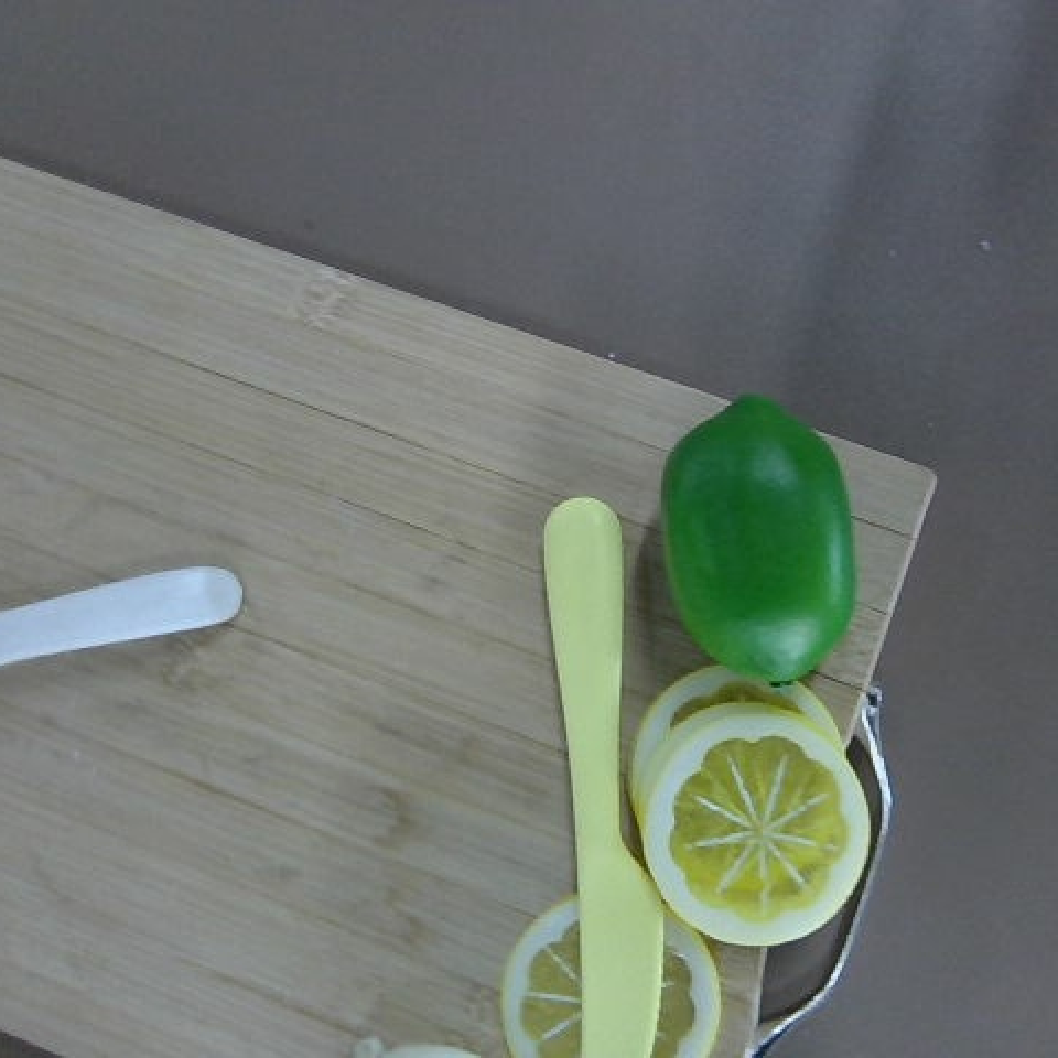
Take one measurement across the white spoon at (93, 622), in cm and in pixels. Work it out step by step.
Real size ≈ 1.6 cm
Edge pixels: (86, 589), (99, 645)
Apparent size = √((99 - 86)² + (645 - 589)²) = 57 px
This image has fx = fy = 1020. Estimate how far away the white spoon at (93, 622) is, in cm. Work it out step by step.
Distance from the camera = focal length · real size / apparent size = 1020 · 1.6 / 57 = 28.6 cm
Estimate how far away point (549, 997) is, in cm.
27.6
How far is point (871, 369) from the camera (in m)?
0.308
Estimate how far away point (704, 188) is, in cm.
31.8
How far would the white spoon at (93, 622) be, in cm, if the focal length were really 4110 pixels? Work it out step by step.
Distance from the camera = focal length · real size / apparent size = 4110 · 1.6 / 57 = 115.4 cm
